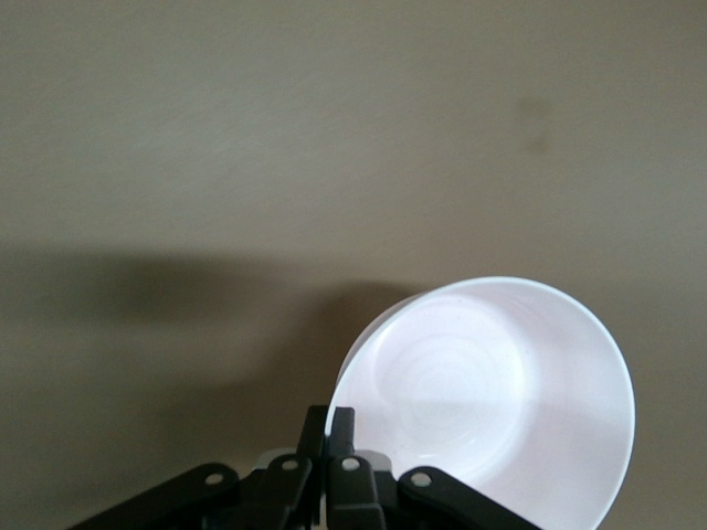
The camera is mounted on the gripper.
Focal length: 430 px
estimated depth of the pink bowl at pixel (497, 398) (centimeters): 20
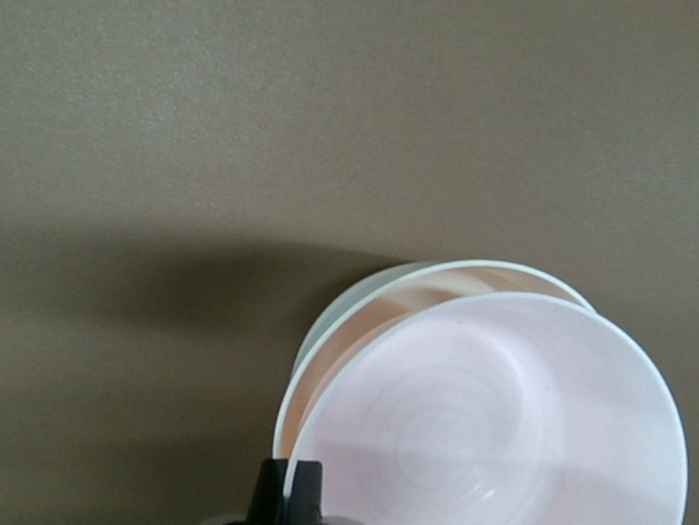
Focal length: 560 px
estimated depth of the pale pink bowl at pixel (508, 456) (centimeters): 20
